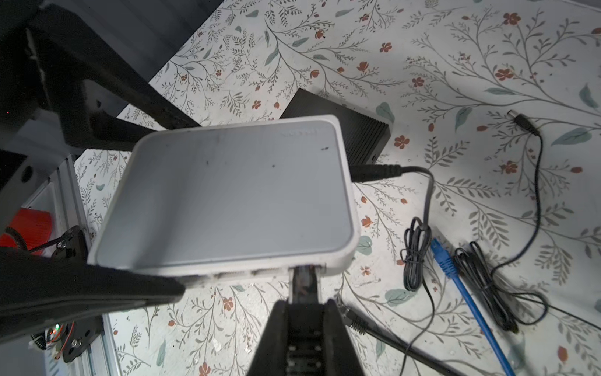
closer: point (460, 64) or point (166, 201): point (166, 201)
the white switch at (229, 193) observed depth (cm): 10.6
point (106, 81) distance from lens (cm): 10.7
sensor-to-black plug at (304, 281) distance (cm): 9.2
farther of point (91, 362) and point (561, 225): point (91, 362)
farther from lens, point (318, 256) or point (408, 114): point (408, 114)
